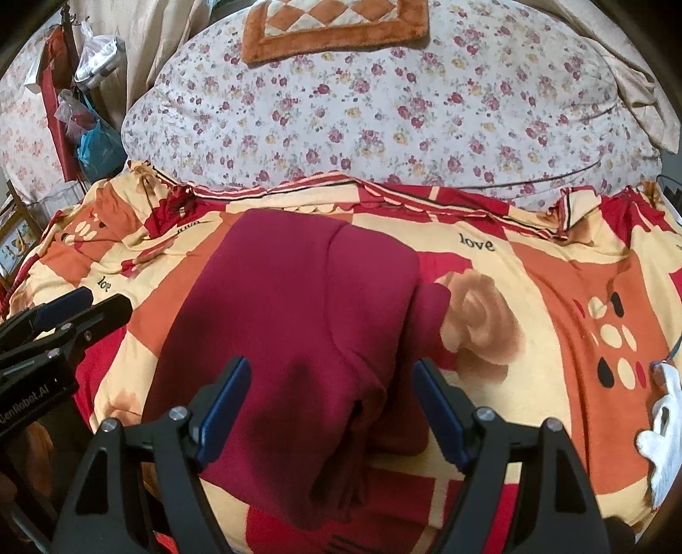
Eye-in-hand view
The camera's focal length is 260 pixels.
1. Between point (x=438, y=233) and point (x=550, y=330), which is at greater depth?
Point (x=438, y=233).
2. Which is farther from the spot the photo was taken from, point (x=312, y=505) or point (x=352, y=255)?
Point (x=352, y=255).
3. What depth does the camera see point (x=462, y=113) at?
About 34.6 cm.
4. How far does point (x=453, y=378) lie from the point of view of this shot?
About 18.3 cm.
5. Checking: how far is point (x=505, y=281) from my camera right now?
About 25.5 cm.
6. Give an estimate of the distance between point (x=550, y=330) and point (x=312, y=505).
About 25.9 cm.
